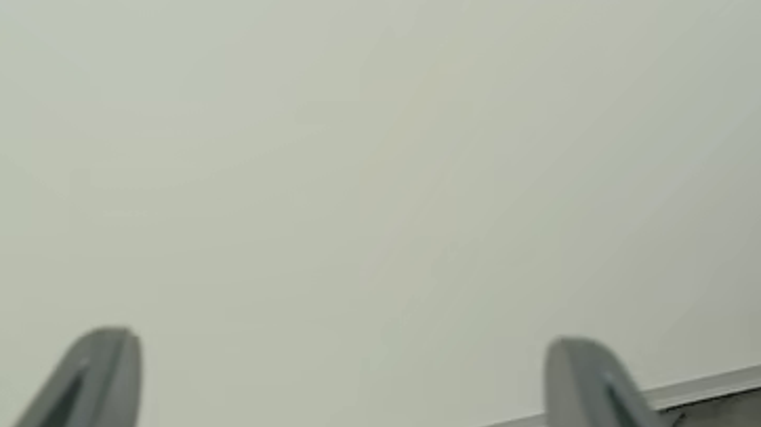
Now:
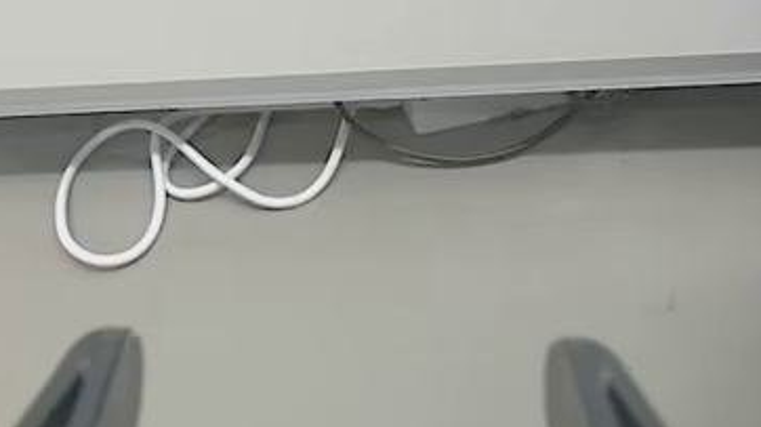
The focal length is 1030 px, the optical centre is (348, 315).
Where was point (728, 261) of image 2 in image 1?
out of view
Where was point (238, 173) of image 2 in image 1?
out of view
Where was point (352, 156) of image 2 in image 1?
out of view
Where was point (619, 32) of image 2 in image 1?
[701, 360]
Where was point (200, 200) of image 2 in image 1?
out of view
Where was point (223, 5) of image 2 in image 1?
[408, 394]
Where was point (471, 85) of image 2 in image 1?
hidden
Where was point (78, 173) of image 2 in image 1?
out of view
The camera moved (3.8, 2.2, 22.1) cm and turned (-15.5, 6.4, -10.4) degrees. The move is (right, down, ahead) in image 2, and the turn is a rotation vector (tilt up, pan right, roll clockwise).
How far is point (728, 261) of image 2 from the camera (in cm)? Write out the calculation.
In image 1: out of view, so can't triangulate
Estimated depth ≈ 58.9 cm
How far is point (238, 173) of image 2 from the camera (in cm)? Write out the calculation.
In image 1: out of view, so can't triangulate
Estimated depth ≈ 69.7 cm
